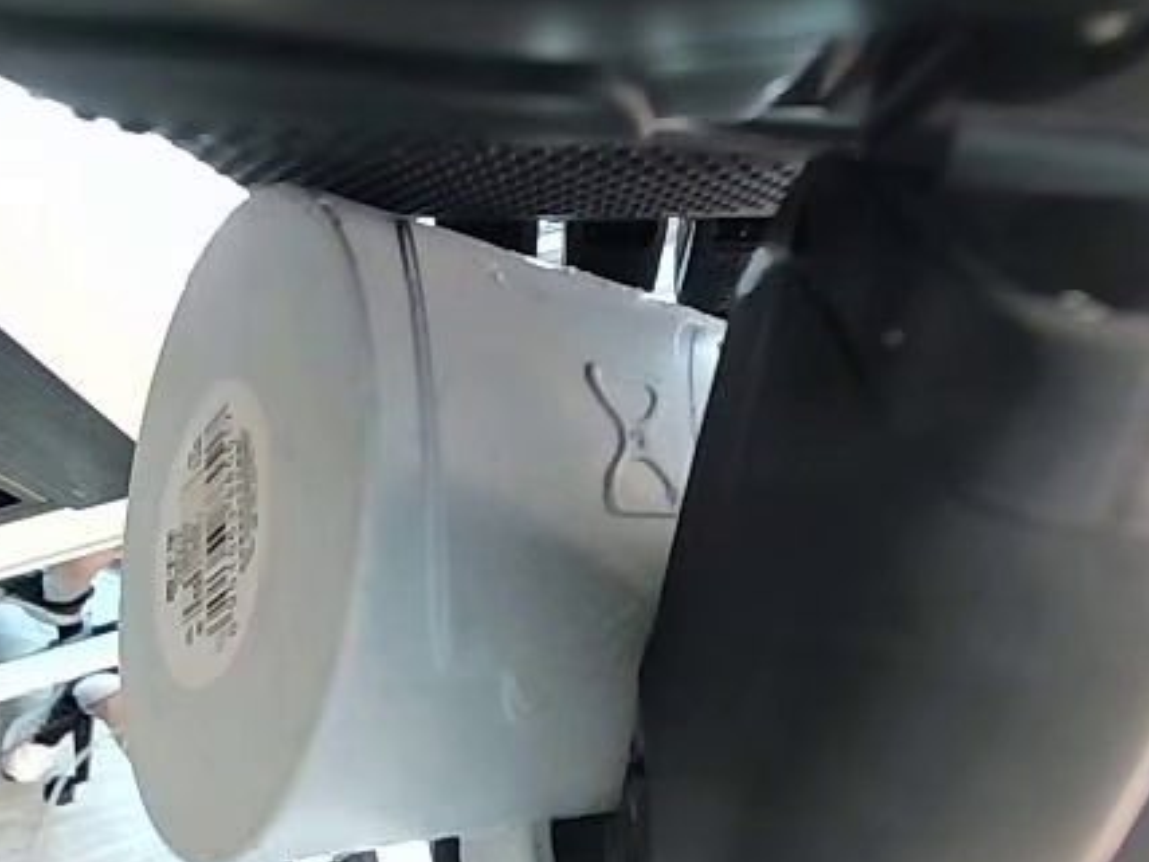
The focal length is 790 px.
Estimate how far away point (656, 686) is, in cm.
6.7
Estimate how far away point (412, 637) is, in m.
0.064
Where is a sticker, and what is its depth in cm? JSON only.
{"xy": [213, 546], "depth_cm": 7.7}
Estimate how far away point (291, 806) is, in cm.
6.3
